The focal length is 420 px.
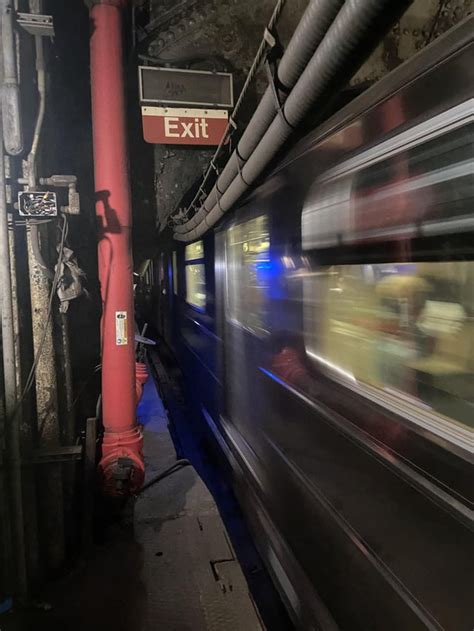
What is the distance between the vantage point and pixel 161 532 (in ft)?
9.65

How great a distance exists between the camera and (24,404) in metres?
2.54

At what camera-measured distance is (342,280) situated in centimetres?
196

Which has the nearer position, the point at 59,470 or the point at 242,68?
the point at 59,470

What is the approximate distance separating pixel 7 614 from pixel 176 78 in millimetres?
3844

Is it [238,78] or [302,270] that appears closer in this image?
[302,270]

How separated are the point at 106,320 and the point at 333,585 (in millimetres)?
2168

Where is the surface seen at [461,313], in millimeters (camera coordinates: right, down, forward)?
(671, -6, 1263)

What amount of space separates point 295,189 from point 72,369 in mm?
1880

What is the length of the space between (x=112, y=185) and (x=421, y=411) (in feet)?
8.26

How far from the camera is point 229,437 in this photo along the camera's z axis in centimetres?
417

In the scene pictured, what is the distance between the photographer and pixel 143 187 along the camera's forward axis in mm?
4039

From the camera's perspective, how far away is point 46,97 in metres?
2.61

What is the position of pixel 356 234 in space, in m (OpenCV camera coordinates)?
(0.51, -0.34, 1.80)

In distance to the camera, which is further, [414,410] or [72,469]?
[72,469]

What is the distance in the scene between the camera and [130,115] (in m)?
3.80

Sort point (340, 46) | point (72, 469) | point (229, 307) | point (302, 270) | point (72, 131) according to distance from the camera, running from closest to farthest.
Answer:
point (340, 46) → point (302, 270) → point (72, 469) → point (72, 131) → point (229, 307)

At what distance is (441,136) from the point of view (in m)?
1.29

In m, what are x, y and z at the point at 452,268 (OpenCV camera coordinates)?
(0.66, -0.14, 1.29)

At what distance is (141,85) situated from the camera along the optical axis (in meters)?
3.41

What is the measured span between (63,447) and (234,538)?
6.23 feet

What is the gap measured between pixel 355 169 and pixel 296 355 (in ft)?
3.55

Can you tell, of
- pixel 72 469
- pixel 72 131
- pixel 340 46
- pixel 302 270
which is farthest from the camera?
pixel 72 131
